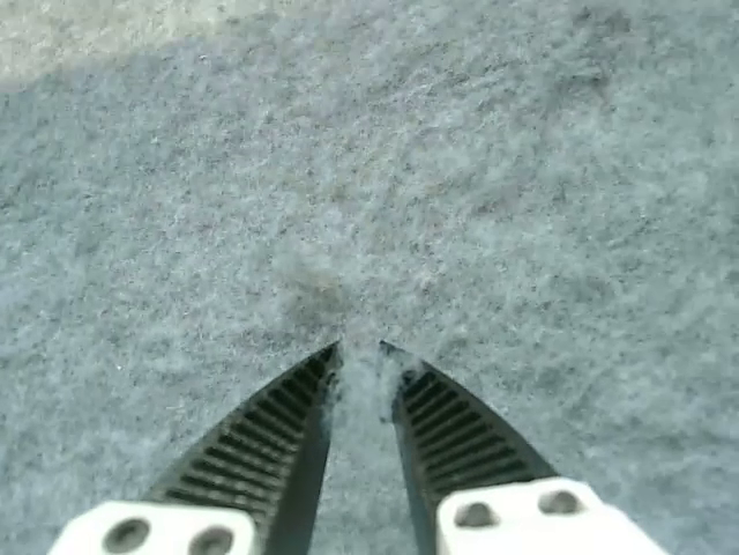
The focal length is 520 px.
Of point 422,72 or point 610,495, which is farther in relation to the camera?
point 422,72

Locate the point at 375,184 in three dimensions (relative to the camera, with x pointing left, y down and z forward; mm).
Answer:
(-2, -30, 173)

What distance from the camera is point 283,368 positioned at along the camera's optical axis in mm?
161

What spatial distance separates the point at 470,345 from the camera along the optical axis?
6.00 inches

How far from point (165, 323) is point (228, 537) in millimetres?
113

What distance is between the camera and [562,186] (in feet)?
0.53

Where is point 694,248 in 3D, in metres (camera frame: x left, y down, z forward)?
(-0.093, -0.008, 0.149)

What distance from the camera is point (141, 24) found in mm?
212

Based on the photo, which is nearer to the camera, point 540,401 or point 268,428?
point 268,428

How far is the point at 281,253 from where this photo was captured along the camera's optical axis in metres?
0.17

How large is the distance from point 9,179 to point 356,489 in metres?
0.18

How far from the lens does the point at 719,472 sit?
13.2 centimetres

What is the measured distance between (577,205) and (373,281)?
66 millimetres

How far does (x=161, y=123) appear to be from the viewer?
196 millimetres

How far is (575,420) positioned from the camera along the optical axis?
142 mm

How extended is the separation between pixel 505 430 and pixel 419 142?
0.352ft

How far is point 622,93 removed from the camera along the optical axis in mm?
166

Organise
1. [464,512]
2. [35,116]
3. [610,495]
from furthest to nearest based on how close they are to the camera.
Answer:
[35,116] → [610,495] → [464,512]

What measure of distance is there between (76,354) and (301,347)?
3.09 inches

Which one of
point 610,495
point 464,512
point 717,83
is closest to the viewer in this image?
point 464,512

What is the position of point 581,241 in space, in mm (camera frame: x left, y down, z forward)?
(-63, -10, 155)
